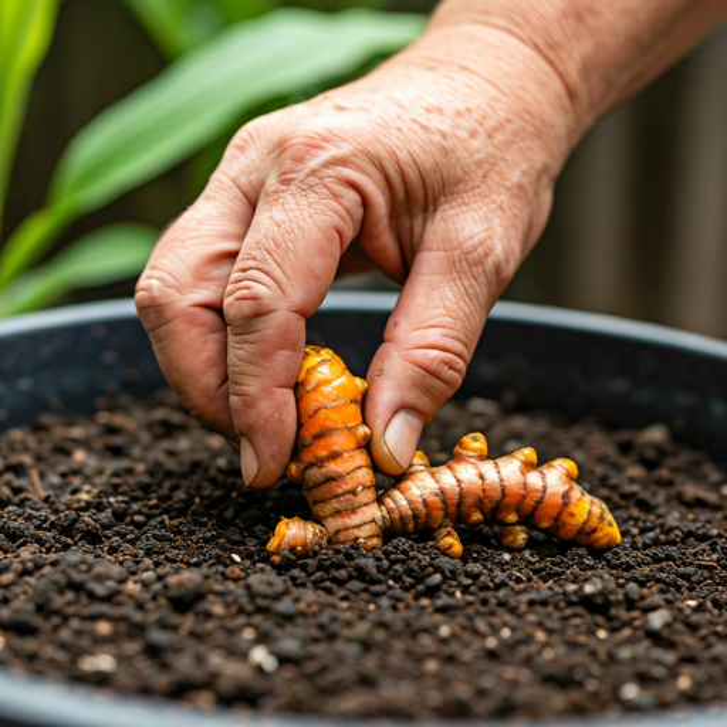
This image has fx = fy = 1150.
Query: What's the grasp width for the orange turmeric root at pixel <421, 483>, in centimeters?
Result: 2.2 cm
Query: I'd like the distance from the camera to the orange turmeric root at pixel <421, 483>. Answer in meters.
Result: 0.332 m
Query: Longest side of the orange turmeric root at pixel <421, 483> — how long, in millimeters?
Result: 95 mm
